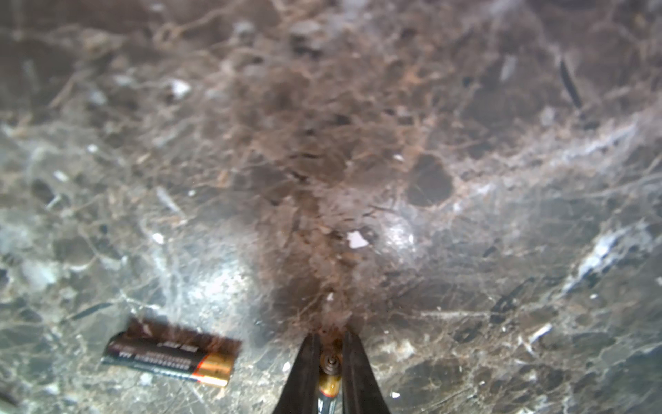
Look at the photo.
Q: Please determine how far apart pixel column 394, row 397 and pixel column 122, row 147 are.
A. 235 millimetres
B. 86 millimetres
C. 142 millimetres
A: C. 142 millimetres
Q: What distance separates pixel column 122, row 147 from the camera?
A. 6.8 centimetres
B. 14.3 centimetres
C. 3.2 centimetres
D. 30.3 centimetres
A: A. 6.8 centimetres
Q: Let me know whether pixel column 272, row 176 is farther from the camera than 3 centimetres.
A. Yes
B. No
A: A. Yes
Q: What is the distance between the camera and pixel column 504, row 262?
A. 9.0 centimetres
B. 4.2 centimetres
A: A. 9.0 centimetres
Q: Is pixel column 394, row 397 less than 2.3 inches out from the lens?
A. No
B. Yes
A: A. No
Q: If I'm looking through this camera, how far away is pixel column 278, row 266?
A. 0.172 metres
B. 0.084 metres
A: B. 0.084 metres
